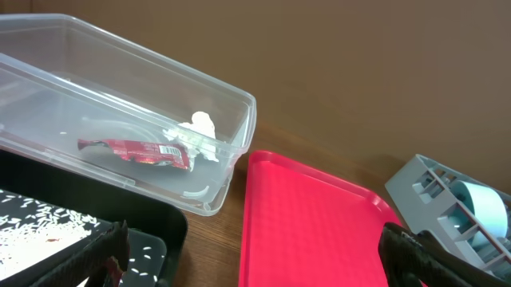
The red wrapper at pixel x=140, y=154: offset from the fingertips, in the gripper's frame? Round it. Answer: Move the gripper 14 centimetres left, 8 centimetres down and 21 centimetres forward.
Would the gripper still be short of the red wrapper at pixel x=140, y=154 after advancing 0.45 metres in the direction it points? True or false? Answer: False.
